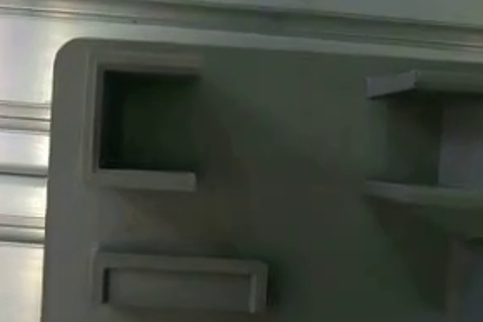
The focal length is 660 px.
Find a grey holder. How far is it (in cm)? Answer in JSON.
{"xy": [453, 135], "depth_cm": 21.7}
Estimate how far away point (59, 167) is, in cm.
22.5
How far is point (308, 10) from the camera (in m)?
0.230
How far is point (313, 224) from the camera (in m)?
0.227
